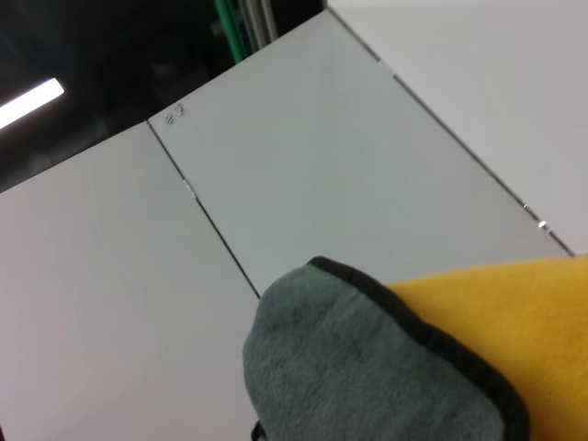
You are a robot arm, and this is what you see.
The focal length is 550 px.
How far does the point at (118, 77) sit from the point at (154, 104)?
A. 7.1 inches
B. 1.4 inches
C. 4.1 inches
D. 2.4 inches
A
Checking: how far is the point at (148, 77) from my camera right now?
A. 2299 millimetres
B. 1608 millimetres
A
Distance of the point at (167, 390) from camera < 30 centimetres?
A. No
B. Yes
A
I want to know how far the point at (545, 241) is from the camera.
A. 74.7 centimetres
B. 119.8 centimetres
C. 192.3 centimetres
A
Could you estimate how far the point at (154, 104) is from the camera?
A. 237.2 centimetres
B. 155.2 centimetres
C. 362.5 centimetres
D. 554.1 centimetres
A
